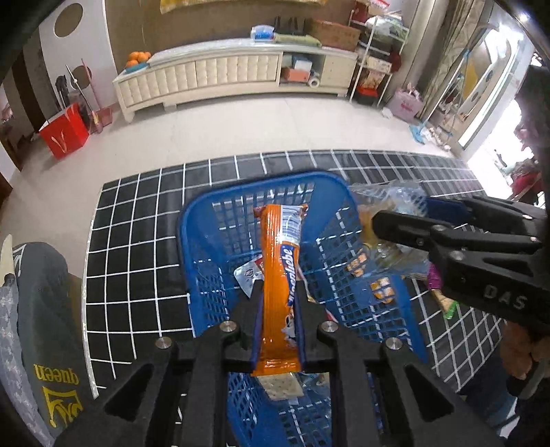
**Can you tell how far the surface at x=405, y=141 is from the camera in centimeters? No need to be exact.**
The estimated depth of the surface at x=405, y=141 from the camera is 129 centimeters.

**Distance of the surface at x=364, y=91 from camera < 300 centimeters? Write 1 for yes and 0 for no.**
1

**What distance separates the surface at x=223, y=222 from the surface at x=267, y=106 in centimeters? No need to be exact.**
Going straight from the surface at x=223, y=222 to the surface at x=267, y=106 covers 131 centimeters.

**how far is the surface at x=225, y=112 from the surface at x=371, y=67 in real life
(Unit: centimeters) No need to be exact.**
In the real scene, the surface at x=371, y=67 and the surface at x=225, y=112 are separated by 116 centimeters, point to point.

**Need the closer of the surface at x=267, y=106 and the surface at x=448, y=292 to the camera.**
Between the surface at x=267, y=106 and the surface at x=448, y=292, the one more in the foreground is the surface at x=448, y=292.

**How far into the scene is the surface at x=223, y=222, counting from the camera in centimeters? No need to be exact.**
In camera coordinates, the surface at x=223, y=222 has a depth of 23 centimeters.

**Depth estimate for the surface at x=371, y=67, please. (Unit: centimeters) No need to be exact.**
The surface at x=371, y=67 sits 113 centimeters from the camera.

